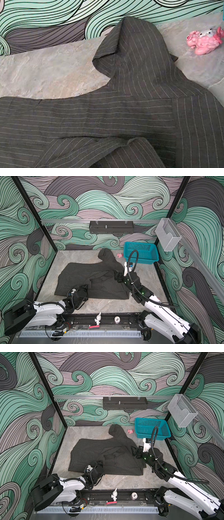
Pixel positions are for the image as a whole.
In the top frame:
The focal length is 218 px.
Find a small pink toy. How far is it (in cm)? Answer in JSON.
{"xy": [204, 42], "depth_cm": 42.9}
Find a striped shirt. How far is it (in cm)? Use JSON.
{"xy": [105, 127], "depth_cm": 43.7}
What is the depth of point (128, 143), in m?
0.38
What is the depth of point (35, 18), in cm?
70.6
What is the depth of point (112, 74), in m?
0.52
